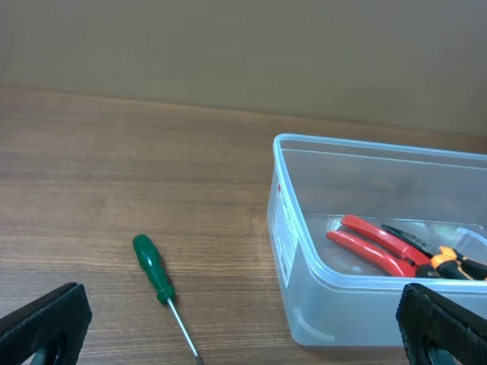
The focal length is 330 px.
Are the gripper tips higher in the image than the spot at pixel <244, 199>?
no

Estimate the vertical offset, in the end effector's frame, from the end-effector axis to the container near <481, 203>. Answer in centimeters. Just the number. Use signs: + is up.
-12.9

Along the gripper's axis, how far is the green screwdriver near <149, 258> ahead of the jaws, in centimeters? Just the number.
15.7

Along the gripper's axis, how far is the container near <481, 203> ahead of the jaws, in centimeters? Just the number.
28.5

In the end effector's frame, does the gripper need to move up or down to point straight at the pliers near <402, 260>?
down

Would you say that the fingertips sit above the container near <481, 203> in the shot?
no

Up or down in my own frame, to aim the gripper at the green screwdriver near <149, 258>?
down

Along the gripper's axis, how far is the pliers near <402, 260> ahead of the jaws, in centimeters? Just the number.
19.3

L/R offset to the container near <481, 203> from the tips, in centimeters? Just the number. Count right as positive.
29.2

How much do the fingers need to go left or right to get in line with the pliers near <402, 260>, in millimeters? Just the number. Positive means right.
157

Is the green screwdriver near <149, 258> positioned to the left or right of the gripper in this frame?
left

